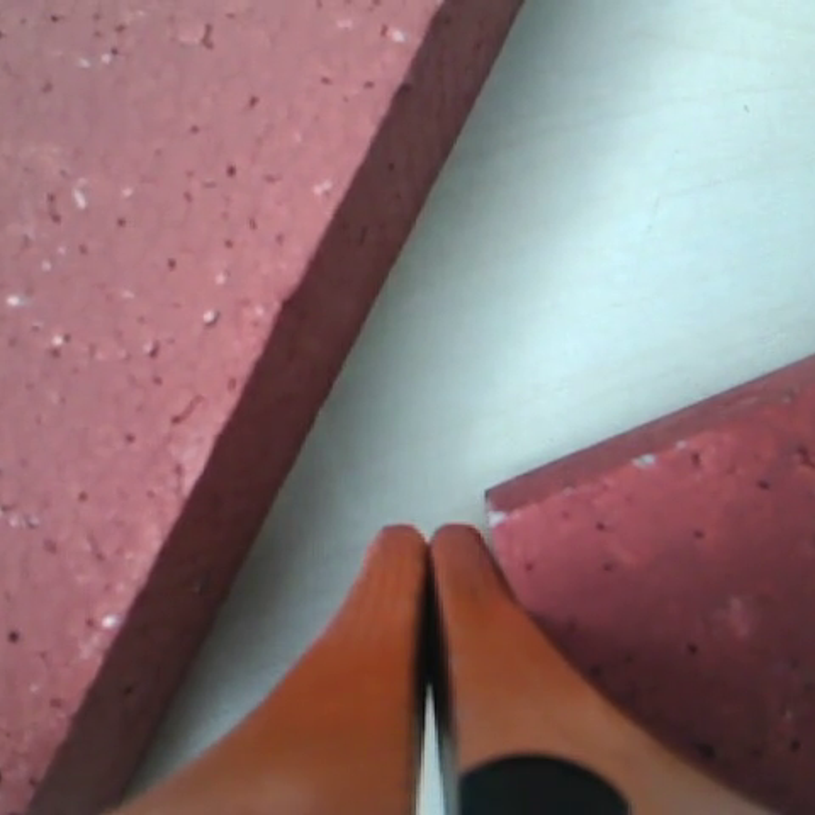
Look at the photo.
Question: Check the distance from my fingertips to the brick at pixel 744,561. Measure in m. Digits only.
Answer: 0.045

